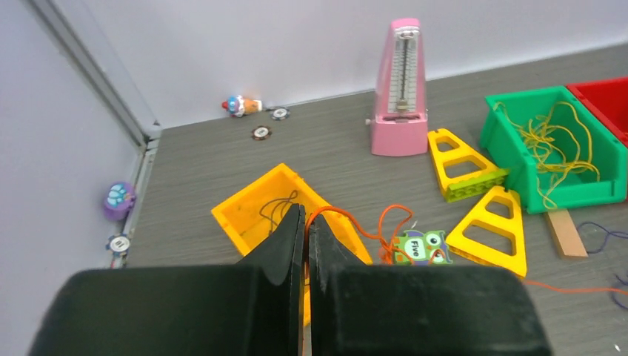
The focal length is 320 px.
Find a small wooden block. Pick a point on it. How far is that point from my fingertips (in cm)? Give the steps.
Where the fingertips would meet: pixel (307, 218), depth ~ 14.9 cm
Small wooden block: pixel (568, 241), depth ~ 39.7 cm
Ahead = object depth - fingertip depth = 39.7 - 14.9 = 24.8 cm
Right of the fingertips ~ 32.2 cm
Down from the fingertips ~ 6.0 cm
Straight-line distance = sqrt(ahead**2 + right**2 + down**2) = sqrt(24.8**2 + 32.2**2 + 6.0**2) = 41.1 cm
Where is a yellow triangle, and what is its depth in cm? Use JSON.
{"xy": [506, 226], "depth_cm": 41.7}
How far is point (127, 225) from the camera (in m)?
0.541
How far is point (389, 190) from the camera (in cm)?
49.7
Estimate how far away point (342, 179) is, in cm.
52.2
